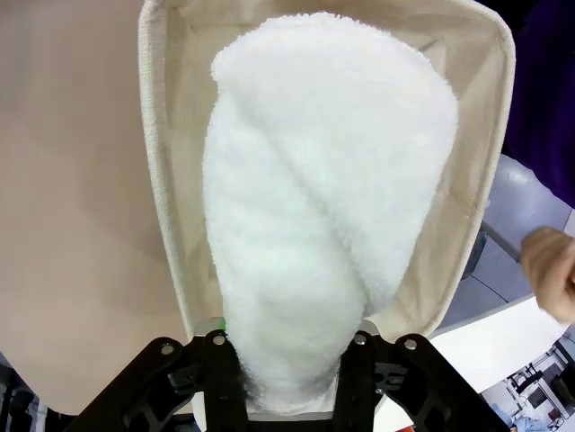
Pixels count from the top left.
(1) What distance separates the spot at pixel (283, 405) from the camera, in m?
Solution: about 0.108 meters
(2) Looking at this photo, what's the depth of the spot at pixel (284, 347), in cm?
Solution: about 9.9 centimeters
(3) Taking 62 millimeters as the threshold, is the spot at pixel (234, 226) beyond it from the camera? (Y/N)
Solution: Y
